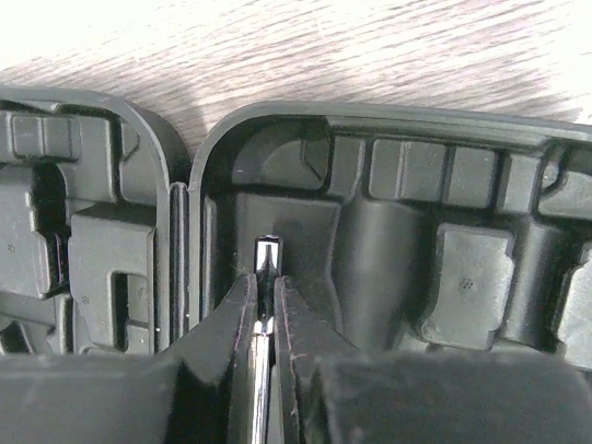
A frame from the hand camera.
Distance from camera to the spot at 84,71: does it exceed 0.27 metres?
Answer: No.
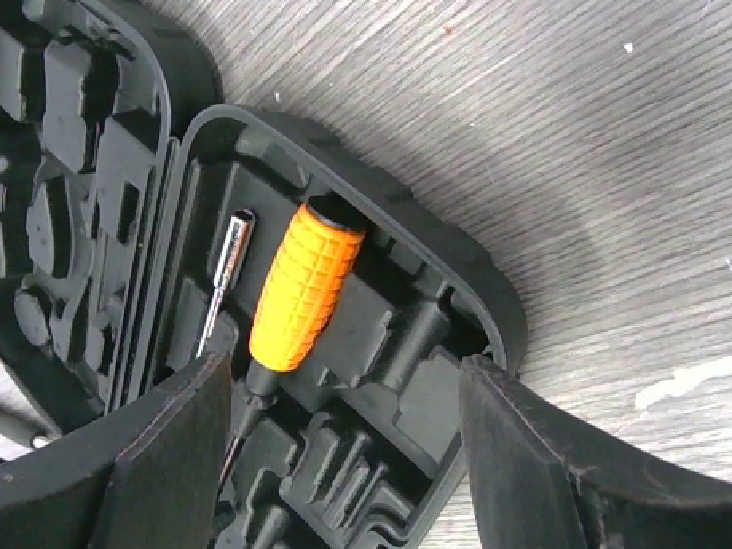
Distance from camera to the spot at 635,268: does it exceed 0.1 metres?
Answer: Yes.
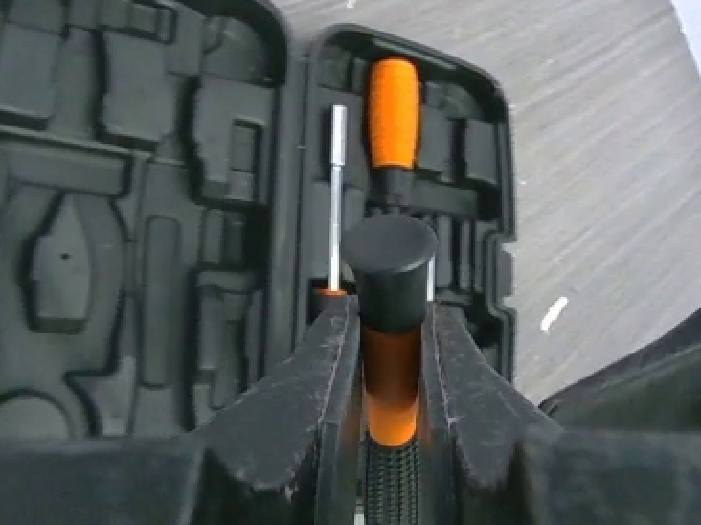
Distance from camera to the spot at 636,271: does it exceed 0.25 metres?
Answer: Yes.
